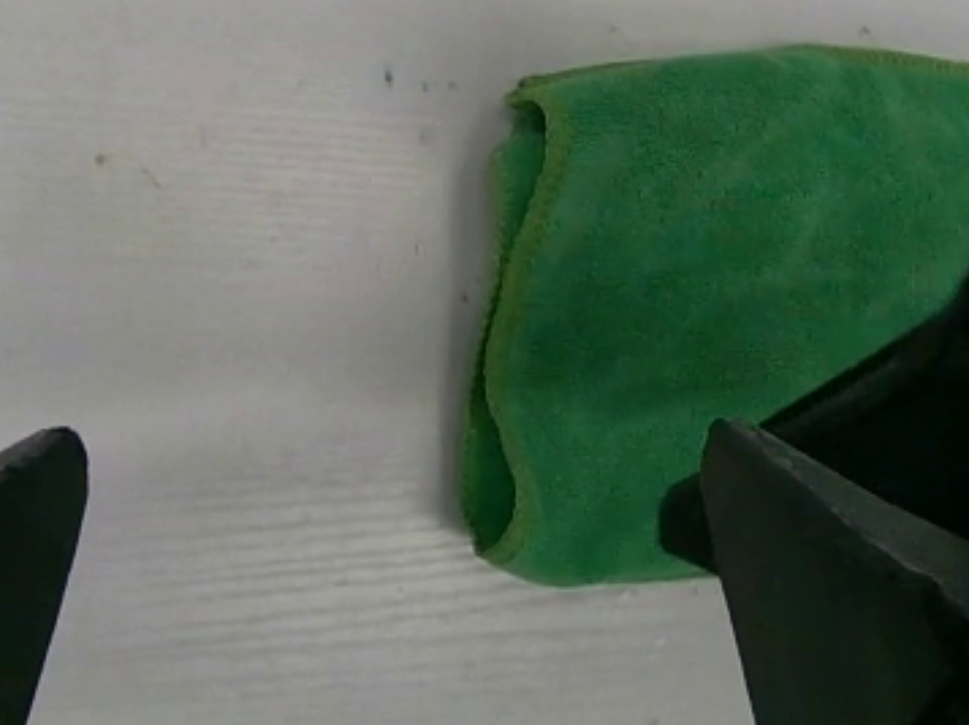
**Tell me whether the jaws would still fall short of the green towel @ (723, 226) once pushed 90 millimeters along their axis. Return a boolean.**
True

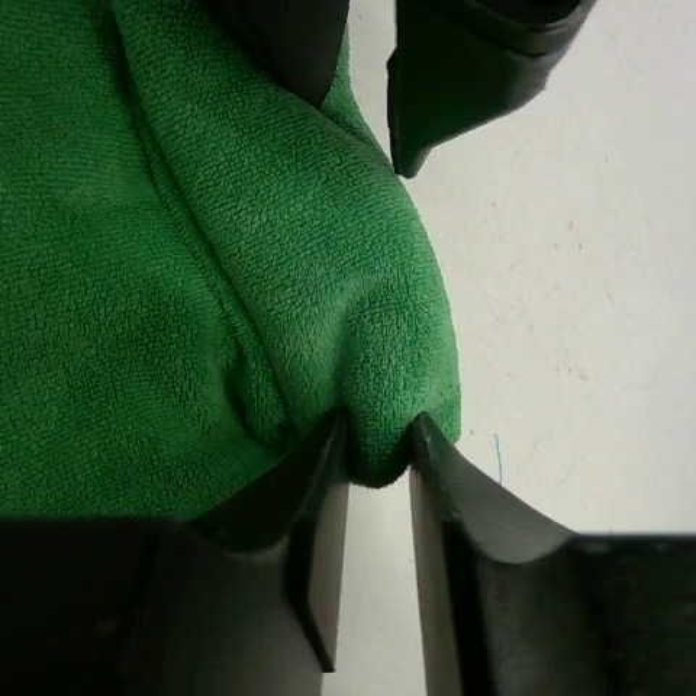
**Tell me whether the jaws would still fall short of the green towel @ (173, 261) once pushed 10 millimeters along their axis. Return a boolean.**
True

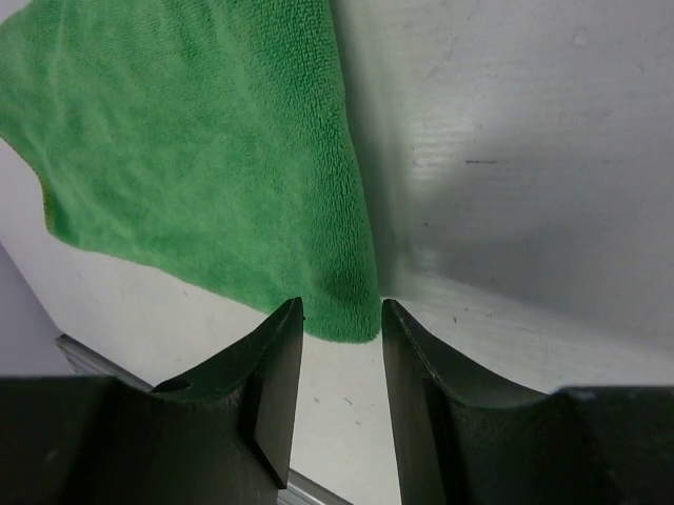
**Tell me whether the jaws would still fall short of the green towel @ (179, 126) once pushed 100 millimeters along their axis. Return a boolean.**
False

